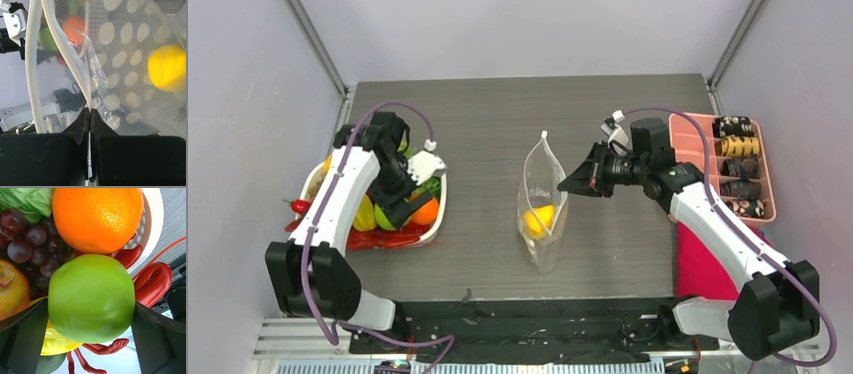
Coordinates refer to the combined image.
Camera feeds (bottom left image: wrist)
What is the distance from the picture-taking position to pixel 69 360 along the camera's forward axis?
0.250 meters

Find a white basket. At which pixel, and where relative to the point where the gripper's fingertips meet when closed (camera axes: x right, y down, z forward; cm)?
(152, 219), offset (6.1, -7.8, -0.4)

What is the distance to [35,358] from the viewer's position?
0.107 m

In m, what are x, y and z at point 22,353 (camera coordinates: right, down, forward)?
(-0.040, 0.041, 0.085)

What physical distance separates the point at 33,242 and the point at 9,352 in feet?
0.318

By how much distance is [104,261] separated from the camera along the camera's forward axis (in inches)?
4.72

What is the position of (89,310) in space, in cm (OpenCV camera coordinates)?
(-0.2, 2.1, 10.5)

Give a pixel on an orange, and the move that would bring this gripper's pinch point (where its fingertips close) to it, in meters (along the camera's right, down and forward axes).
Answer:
(98,217), offset (0.007, -0.064, -0.042)

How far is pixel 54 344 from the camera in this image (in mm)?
163

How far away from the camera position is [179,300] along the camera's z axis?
0.299m

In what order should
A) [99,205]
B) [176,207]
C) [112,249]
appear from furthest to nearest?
1. [176,207]
2. [112,249]
3. [99,205]

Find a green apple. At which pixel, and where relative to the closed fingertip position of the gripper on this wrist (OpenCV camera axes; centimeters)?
(90,298), offset (0.2, -0.7, -4.3)

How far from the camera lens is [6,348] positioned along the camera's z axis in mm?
69

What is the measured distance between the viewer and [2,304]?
0.120 m

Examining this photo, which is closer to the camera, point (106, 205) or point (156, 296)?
point (106, 205)

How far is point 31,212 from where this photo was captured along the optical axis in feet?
0.453

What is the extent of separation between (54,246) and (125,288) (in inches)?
3.46

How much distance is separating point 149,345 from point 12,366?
0.077m

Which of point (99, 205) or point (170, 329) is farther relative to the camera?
point (99, 205)

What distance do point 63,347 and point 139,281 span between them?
111mm
